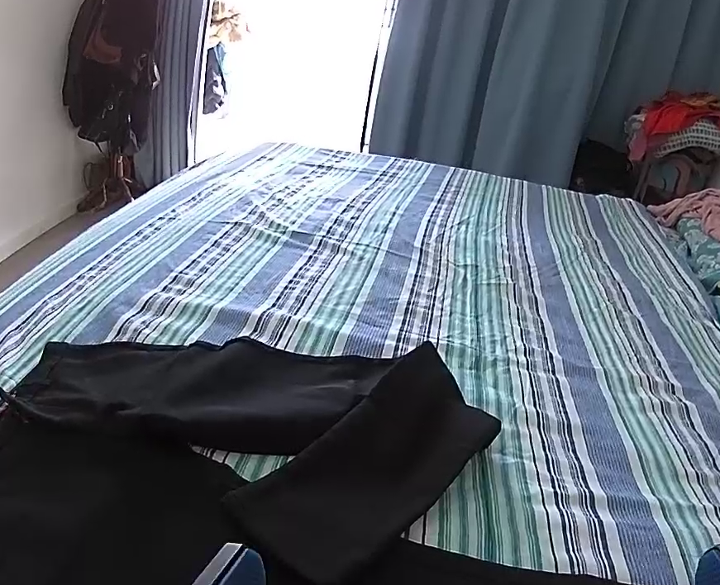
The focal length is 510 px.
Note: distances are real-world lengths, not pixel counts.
distance from pixel <361, 572> to pixel <532, 167> = 2.3 m
distance pixel <310, 429> to pixel <692, 183> = 2.3 m
far object pixel <532, 167> vs pixel <361, 572> = pixel <532, 167>
which nearer pixel <298, 133> or pixel <203, 549> = pixel <203, 549>
depth gap pixel <560, 11> vs pixel <310, 429> = 1.5 m
pixel <692, 183> z distance from camera = 2.0 m
distance between pixel <203, 549> and pixel <560, 11> = 2.4 m
